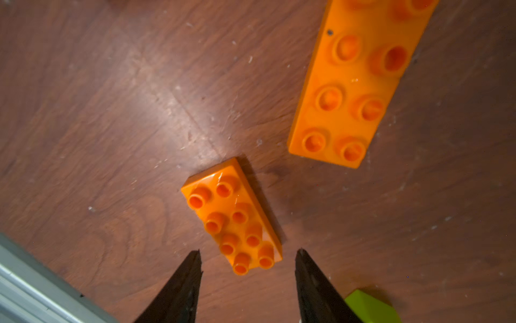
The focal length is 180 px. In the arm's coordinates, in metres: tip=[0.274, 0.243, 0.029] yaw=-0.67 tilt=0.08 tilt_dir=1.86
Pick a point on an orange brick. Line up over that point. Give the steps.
Orange brick: pixel (231, 215)
Where the gripper would land: (251, 249)
Error right in the picture ≈ -0.011 m
Error up in the picture ≈ 0.023 m
Picture right, in the arm's axes = (cos(yaw), sin(yaw)) = (cos(-0.67), sin(-0.67)) = (0.784, -0.621)
Picture up, in the arm's axes = (-sin(yaw), cos(yaw)) = (0.621, 0.784)
Move = error right × picture right + error up × picture up = -0.011 × (0.784, -0.621) + 0.023 × (0.621, 0.784) = (0.006, 0.025) m
Target = tip + move = (0.274, 0.243) + (0.006, 0.025) = (0.280, 0.268) m
Length of the move = √(0.006² + 0.025²) = 0.026 m
Lined up already (within 0.02 m)? 0.026 ≥ 0.02, so no
